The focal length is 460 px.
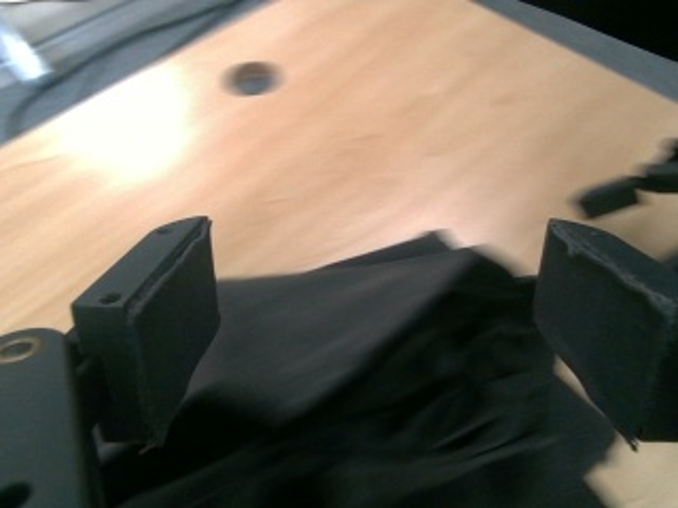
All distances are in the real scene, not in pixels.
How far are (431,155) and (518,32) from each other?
196 millimetres

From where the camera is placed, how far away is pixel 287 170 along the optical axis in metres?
0.377

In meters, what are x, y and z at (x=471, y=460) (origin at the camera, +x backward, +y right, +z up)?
(-0.251, 0.073, -0.114)

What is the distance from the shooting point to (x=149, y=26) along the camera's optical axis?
5.034 ft

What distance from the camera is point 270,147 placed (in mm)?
390

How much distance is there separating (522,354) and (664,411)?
0.710 ft

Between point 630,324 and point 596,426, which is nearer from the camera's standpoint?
point 630,324

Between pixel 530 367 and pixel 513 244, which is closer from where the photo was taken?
pixel 530 367

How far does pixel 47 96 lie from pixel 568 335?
164.5cm

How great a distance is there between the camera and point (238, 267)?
1.084 ft

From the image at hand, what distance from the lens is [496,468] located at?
251mm

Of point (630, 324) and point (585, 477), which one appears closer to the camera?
point (630, 324)

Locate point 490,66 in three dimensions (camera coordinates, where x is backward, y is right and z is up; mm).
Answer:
(-436, 145, 180)

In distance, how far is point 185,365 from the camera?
0.299 ft

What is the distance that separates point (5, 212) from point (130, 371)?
1.215 feet

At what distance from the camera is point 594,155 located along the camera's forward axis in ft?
1.231

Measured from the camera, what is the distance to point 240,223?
35.0 centimetres
